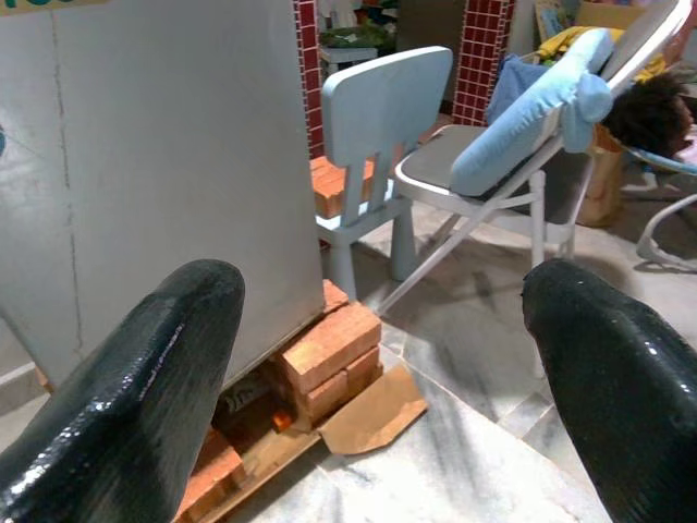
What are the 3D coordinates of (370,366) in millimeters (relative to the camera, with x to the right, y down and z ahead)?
(50, 233, 931)

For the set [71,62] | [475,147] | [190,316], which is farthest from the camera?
[475,147]

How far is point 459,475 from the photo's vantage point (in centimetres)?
82.9

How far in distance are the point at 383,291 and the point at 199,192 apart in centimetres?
75.8

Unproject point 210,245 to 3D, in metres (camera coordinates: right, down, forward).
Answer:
(-0.190, -0.016, 0.606)

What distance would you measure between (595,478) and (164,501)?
0.074 metres

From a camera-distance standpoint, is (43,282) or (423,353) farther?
(423,353)

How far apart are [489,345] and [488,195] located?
418 millimetres

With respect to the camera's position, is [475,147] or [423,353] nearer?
[475,147]

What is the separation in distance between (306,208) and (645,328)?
68.6 cm

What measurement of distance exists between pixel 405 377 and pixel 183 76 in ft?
2.317

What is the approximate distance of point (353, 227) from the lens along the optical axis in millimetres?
1010

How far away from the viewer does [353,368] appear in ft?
2.922

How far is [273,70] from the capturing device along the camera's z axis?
1.901 ft

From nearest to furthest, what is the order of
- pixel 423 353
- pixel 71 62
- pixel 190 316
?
pixel 190 316 < pixel 71 62 < pixel 423 353

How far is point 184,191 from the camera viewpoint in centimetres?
54.4

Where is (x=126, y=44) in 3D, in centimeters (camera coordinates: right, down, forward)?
(-22.1, -21.4, 43.5)

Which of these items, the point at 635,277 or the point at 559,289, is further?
the point at 635,277

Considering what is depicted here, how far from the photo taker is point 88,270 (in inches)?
19.43

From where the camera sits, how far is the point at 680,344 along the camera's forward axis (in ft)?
0.214

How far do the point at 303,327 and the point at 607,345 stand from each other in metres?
0.799

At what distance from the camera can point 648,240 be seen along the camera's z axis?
4.022ft

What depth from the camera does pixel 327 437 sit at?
821 mm
